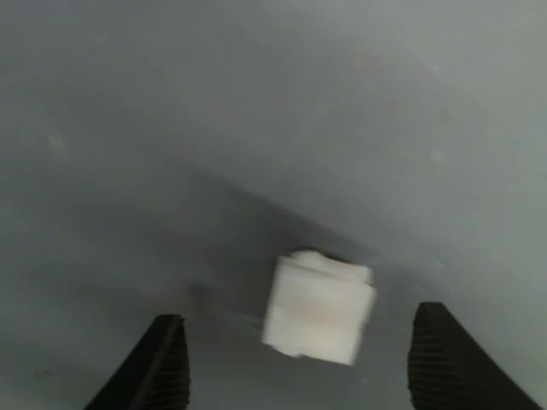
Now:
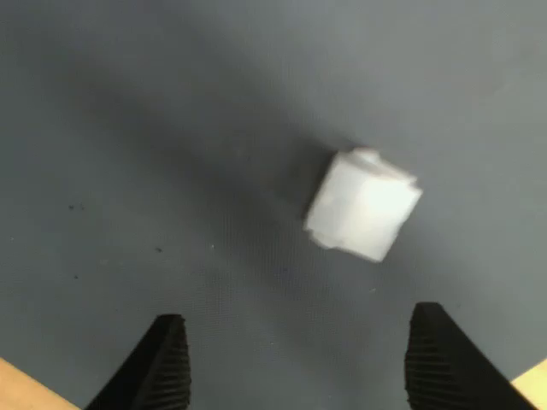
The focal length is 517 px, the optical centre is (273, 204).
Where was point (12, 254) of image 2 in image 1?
out of view
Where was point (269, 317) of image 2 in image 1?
out of view
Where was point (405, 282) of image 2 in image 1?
[393, 367]
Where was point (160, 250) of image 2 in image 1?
hidden
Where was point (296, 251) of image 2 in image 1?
[269, 358]
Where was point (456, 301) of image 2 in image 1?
hidden
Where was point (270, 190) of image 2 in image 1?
[225, 306]
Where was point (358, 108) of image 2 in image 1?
[289, 210]
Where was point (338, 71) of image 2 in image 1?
[257, 180]
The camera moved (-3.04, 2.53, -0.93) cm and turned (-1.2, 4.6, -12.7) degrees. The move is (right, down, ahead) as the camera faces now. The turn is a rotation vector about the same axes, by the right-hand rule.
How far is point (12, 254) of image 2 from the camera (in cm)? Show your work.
Match in image 1: out of view, so can't triangulate
Depth ~ 17.3 cm
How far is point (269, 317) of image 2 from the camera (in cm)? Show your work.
Match in image 1: out of view, so can't triangulate
Depth ~ 17.7 cm
